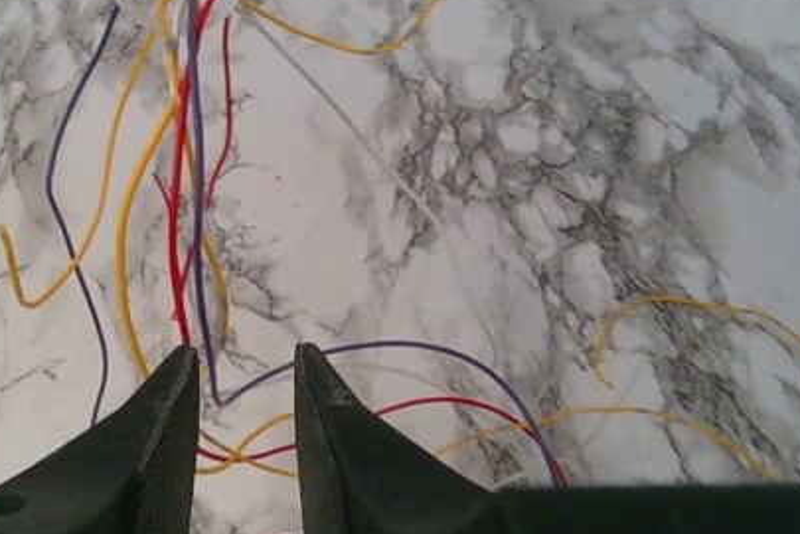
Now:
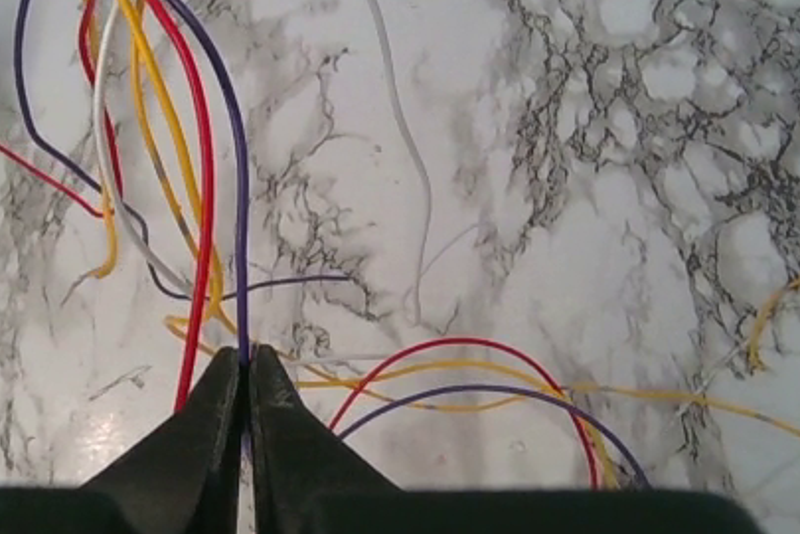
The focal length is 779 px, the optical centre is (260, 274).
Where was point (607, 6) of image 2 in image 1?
[468, 78]
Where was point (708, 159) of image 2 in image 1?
[551, 199]
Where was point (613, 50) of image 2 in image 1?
[474, 111]
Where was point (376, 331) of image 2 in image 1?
[279, 329]
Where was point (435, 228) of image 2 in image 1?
[330, 245]
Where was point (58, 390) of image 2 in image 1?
out of view
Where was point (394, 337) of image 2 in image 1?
[295, 335]
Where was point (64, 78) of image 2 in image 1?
out of view
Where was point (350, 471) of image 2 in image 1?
on the gripper
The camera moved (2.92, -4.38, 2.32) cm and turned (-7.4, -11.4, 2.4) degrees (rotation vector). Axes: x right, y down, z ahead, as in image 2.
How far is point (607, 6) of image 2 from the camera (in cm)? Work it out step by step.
Same point in image 1: (468, 78)
Lens distortion: small
With the camera's turn undone = (468, 78) rotated by (7.4, 11.4, -2.4) degrees = (648, -67)
Parallax in y = -67 − 6 = -73 px
Pixels from centre = -67 − 274 = -341 px
Depth = (focal length × move down − pixels from centre × move ahead) / parallax = (779 × (-4.38) − (-341) × 2.32) / (-73) = (-3412.02 − (-791.12)) / (-73) = -2620.9 / (-73) = 35.9 cm
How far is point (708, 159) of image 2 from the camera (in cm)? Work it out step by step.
Same point in image 1: (551, 199)
Lens distortion: small
With the camera's turn undone = (551, 199) rotated by (7.4, 11.4, -2.4) degrees = (748, 64)
Parallax in y = 64 − 159 = -95 px
Pixels from centre = 64 − 274 = -210 px
Depth = (focal length × move down − pixels from centre × move ahead) / parallax = (779 × (-4.38) − (-210) × 2.32) / (-95) = (-3412.02 − (-487.2)) / (-95) = -2924.82 / (-95) = 30.8 cm
